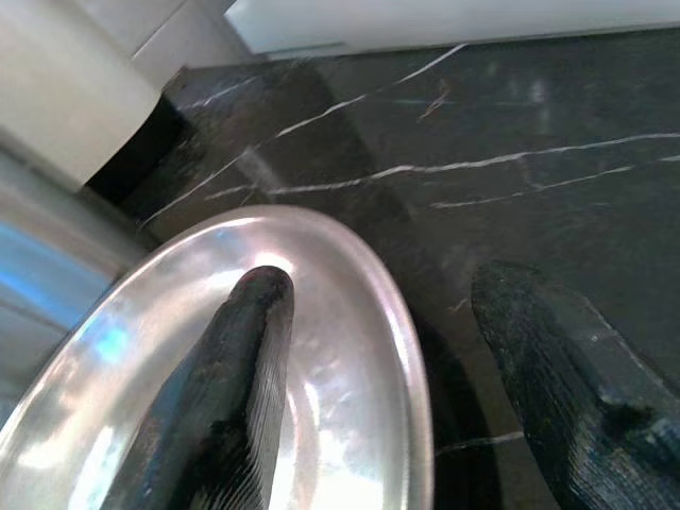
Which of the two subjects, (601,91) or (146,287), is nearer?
(601,91)

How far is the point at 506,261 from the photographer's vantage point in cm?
14.5

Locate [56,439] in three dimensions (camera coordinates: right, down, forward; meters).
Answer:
(-0.130, 0.088, 0.195)

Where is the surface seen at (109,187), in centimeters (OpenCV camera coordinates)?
(-19.8, -5.5, 36.7)

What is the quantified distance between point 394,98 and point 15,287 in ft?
0.721

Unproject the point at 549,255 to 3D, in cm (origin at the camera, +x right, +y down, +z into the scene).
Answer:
(7.1, 0.2, 13.9)

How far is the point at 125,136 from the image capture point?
14.46 inches

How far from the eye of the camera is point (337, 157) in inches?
9.17

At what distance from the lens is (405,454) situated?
10.5 cm

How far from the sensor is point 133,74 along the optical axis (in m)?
0.375

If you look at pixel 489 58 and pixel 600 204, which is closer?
pixel 600 204

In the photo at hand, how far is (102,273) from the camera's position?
0.752ft

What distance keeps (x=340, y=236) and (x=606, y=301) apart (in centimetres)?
8.4

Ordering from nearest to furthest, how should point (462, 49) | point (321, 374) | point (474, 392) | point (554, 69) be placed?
point (474, 392)
point (321, 374)
point (554, 69)
point (462, 49)

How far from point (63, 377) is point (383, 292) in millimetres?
173

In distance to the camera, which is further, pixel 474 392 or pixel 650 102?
pixel 650 102

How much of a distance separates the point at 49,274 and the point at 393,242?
17.5 centimetres

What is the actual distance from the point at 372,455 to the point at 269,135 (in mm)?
227

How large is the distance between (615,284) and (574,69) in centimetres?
10.7

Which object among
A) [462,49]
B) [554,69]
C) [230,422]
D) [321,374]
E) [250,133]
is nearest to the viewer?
[230,422]

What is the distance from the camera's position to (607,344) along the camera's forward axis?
6.3cm

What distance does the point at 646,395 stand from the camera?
0.055m

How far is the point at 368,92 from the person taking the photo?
255mm
